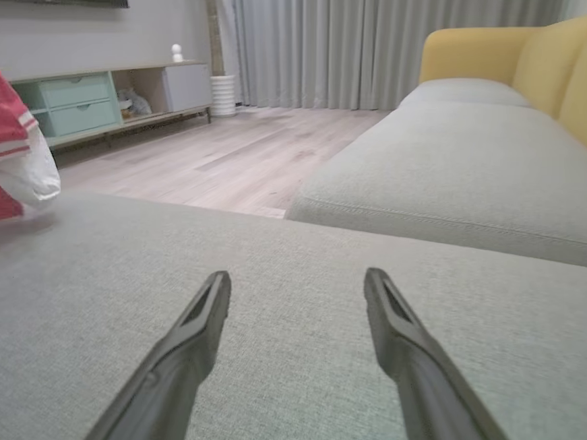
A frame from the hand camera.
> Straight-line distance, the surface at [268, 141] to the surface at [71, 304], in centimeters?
About 219.8 centimetres
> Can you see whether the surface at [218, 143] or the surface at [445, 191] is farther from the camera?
The surface at [218, 143]
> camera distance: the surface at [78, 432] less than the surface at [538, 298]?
Yes
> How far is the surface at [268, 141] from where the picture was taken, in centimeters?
About 235.4 centimetres
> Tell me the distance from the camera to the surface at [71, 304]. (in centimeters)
About 24.0 centimetres
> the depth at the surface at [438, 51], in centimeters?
About 240.5 centimetres
